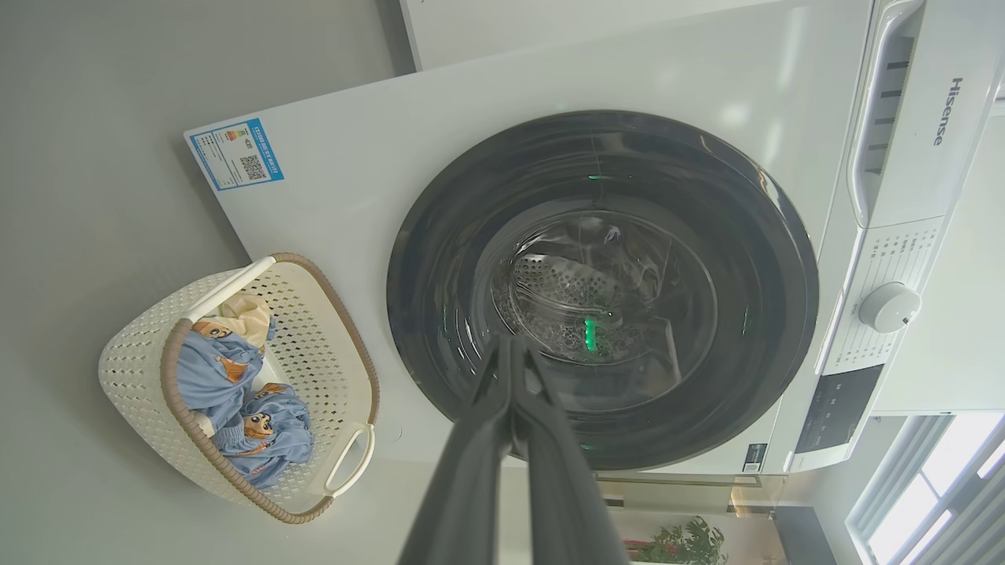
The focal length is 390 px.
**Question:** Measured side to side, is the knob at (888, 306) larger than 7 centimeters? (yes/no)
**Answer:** No.

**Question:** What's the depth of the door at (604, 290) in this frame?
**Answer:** 50.6 centimeters.

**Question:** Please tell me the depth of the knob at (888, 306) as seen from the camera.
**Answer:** 38.8 centimeters.

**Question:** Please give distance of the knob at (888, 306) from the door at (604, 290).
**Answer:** 29.5 centimeters.

